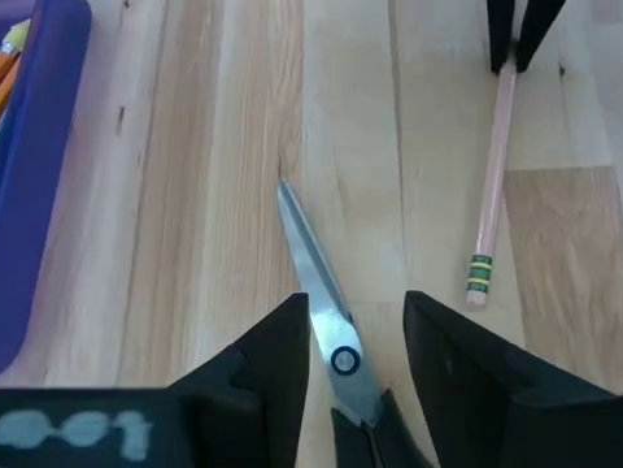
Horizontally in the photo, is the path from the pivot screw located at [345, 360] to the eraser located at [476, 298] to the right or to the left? right
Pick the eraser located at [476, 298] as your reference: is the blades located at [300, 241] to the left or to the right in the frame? left
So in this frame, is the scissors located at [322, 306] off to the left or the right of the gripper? left
